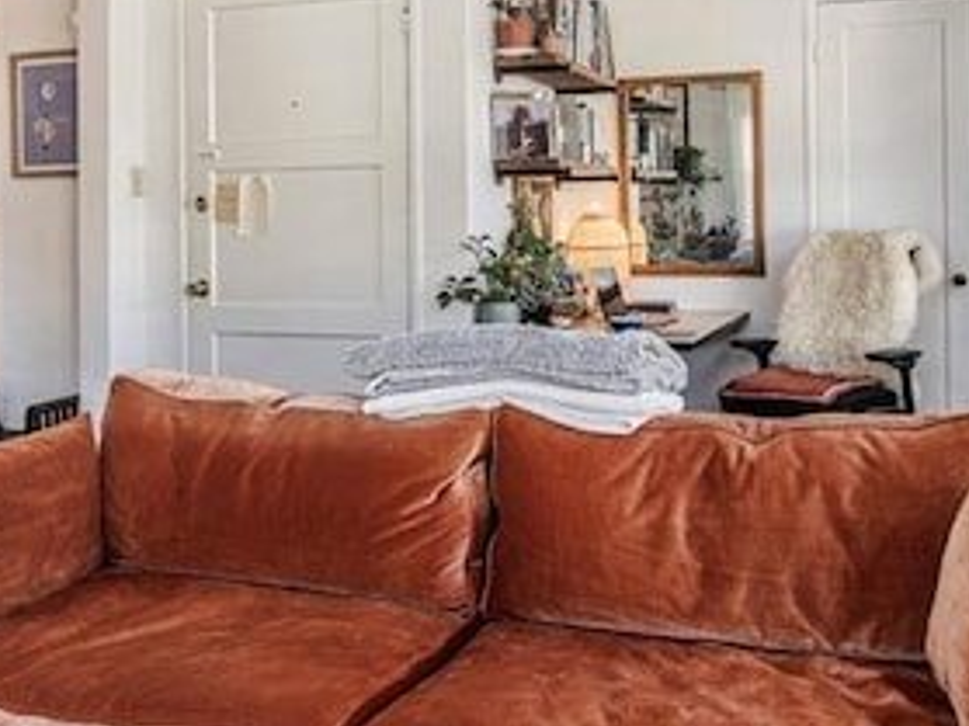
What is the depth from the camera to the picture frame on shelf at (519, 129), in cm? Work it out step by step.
Edge pixels: (523, 89), (523, 171)
True size across the line of sight ~ 31.9 cm
Size in pixels = 171 - 89 = 82 px
Focal length ~ 1040 px
Distance = focal length * true size / size in pixels = 1040 * 31.9 / 82 = 404.6 cm
